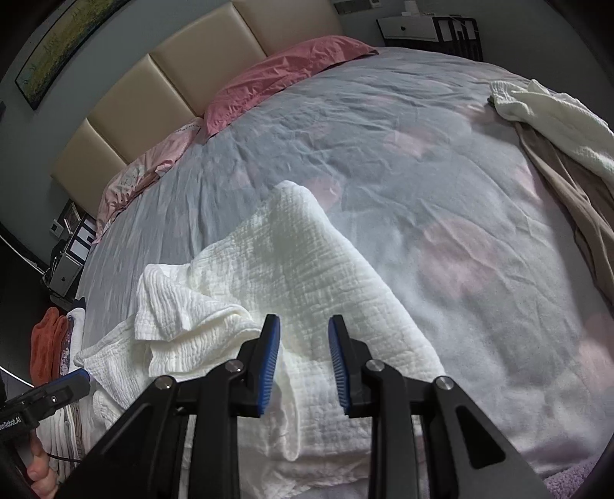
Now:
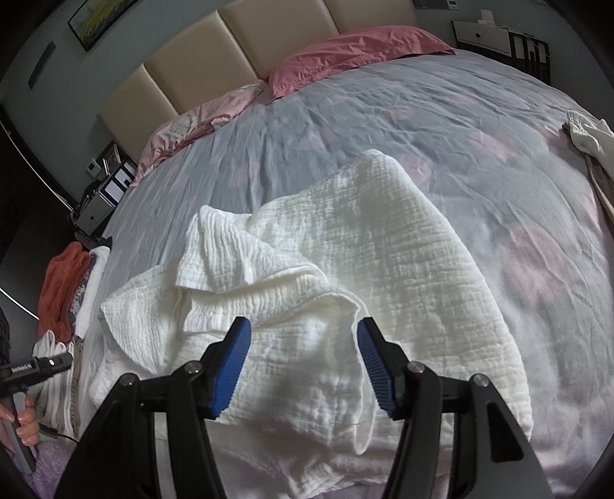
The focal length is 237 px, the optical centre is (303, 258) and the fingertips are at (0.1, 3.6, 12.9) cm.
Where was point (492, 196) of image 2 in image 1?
[404, 199]
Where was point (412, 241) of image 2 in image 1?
[314, 269]
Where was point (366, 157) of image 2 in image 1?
[277, 191]
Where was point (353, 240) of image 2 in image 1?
[269, 276]
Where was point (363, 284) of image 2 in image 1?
[279, 315]
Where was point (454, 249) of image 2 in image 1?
[353, 269]
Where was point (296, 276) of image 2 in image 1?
[223, 317]
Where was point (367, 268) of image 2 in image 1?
[280, 300]
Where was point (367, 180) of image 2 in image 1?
[277, 216]
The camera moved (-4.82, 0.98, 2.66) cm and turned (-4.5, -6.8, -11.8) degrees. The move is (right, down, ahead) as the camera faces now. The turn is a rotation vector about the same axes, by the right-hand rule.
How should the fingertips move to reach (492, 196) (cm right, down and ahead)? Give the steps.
Same point in image 1: (404, 199)
Lens distortion: too large to triangulate
Depth by eye ≈ 17.3 cm
Right of the camera ≈ 18.7 cm
Down from the camera ≈ -6.1 cm
Offset = (right, down, depth) − fingertips = (18.7, -6.1, 17.3) − (0.1, 3.6, 12.9) = (18.6, -9.7, 4.4) cm
If I closed now, would that point be between the fingertips? no
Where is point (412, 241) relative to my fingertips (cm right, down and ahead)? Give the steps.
Same point in image 1: (314, 269)
Lens distortion: too large to triangulate
Depth by eye ≈ 15.6 cm
Right of the camera ≈ 7.8 cm
Down from the camera ≈ -1.2 cm
Offset = (right, down, depth) − fingertips = (7.8, -1.2, 15.6) − (0.1, 3.6, 12.9) = (7.7, -4.8, 2.7) cm
If I closed now, would that point be between the fingertips? no
